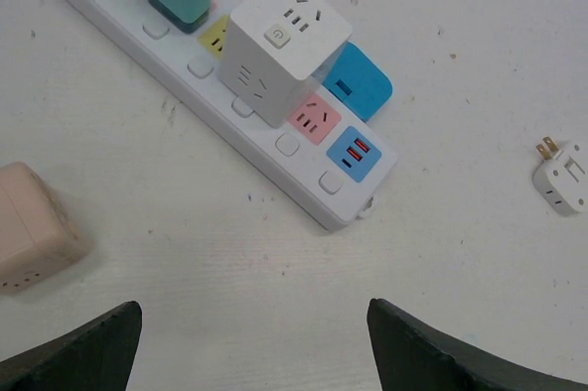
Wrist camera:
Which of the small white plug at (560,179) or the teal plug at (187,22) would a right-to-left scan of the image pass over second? The teal plug.
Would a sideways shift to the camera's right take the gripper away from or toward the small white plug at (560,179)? Toward.
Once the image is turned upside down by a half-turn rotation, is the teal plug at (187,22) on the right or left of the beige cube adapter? Left.
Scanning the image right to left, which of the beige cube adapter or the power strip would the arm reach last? The beige cube adapter.
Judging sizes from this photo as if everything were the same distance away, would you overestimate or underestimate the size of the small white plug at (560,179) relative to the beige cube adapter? Underestimate.
